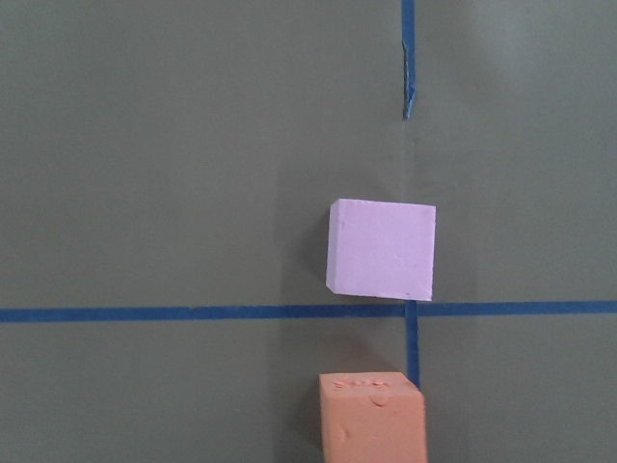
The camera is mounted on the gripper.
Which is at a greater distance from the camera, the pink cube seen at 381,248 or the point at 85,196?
The point at 85,196, by depth.
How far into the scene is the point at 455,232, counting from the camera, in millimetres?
It's about 346 mm away.
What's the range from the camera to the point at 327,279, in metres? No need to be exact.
Approximately 0.32 m.
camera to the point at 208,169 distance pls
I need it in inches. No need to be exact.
The point at 208,169 sits about 13 in away.
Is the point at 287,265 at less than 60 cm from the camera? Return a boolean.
True
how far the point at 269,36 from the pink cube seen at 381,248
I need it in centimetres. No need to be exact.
~18 cm
